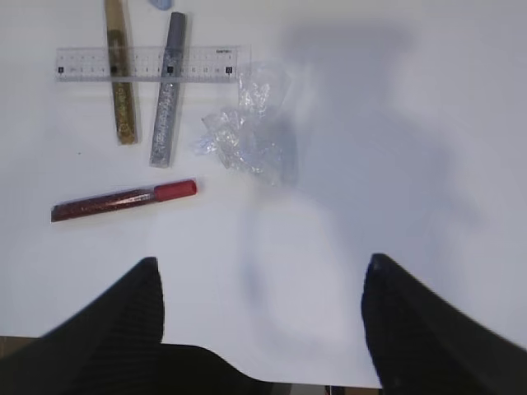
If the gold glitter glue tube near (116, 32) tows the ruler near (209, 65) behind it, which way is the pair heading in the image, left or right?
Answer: Left
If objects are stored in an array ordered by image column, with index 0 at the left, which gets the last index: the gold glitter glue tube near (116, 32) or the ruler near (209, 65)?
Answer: The ruler
